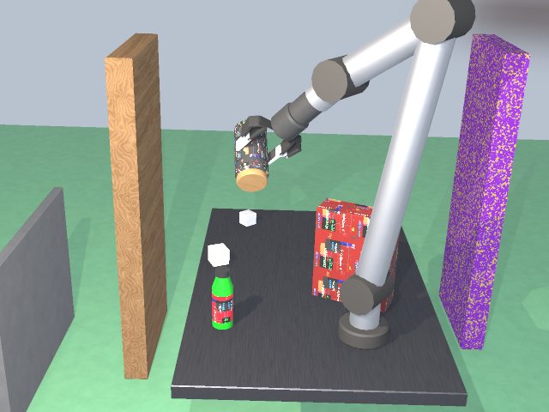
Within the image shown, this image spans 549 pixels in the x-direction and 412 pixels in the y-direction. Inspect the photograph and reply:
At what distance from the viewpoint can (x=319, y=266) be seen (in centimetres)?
160.3

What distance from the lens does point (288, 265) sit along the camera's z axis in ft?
5.814

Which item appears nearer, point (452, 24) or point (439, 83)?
point (452, 24)

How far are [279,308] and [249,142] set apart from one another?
0.375 metres

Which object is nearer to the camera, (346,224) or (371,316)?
(371,316)

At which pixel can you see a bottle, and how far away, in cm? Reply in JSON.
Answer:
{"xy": [222, 299], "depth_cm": 146.4}

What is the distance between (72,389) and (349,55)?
2.009 meters

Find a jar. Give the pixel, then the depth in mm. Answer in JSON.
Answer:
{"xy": [251, 161], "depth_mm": 1464}

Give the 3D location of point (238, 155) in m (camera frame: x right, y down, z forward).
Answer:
(-0.076, -0.105, 1.490)

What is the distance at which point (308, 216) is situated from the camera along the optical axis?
81.24 inches

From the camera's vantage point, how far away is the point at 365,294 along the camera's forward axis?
4.564 feet

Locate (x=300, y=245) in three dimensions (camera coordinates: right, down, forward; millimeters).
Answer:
(69, 105, 1880)

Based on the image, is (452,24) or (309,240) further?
(309,240)

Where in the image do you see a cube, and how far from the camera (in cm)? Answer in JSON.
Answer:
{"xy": [247, 218], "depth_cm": 197.6}

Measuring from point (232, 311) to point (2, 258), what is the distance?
1226mm

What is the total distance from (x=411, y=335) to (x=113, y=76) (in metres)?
1.407

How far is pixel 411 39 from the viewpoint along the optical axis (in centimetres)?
119.8

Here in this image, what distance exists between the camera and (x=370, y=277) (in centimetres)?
139.2

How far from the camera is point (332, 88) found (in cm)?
131.2

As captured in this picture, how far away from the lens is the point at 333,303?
5.266 feet
